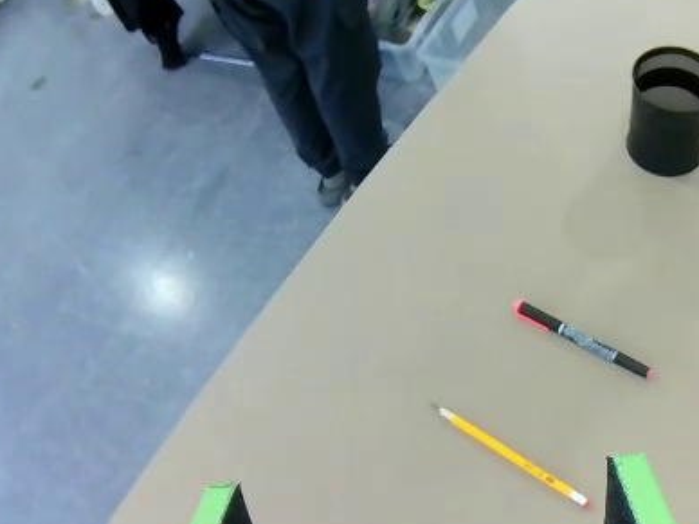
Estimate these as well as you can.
Between the point at (x=263, y=207) and the point at (x=317, y=443), what's closest to the camera? Answer: The point at (x=317, y=443).
what depth is the point at (x=654, y=274) at
In inches, please. A rough figure will do. Answer: 21 in.
Could you work out the distance between the point at (x=654, y=274) and the point at (x=132, y=83)? In inches, please. A rough figure will do. Answer: 92 in.
Is the point at (x=357, y=406) more distant from the camera than 30 in? Return a boolean. Answer: False
Guess how far the point at (x=132, y=83) is from the lens. In inches, please. A rough figure will do. Answer: 97 in.
The point at (x=54, y=197) closer than the point at (x=611, y=24)? Return a boolean. Answer: False
The point at (x=54, y=197) and the point at (x=611, y=24): distance? In inches, please. A rough figure will do. Answer: 84 in.
